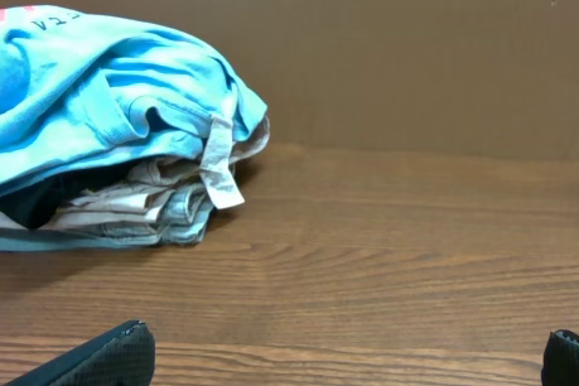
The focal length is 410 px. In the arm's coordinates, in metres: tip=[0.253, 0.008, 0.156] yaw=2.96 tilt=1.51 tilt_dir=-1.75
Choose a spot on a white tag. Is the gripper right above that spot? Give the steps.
White tag: pixel (221, 181)
Spot straight below the gripper: below the image
Gap right in the image ≈ -0.127 m
Gap up in the image ≈ 0.310 m
Image right, in the arm's axes = (cos(yaw), sin(yaw)) = (cos(2.96), sin(2.96)) = (-0.984, 0.181)
Image up, in the arm's axes = (-sin(yaw), cos(yaw)) = (-0.181, -0.984)
Move = gap right * image right + gap up * image up = -0.127 * (-0.984, 0.181) + 0.310 * (-0.181, -0.984) = (0.069, -0.328) m
Goal = tip + move = (0.253, 0.008) + (0.069, -0.328) = (0.322, -0.320) m
Distance to move = sqrt(0.069^2 + (-0.328)^2) = 0.335 m
Lined up (within 0.02 m)? 0.335 >= 0.02, so no
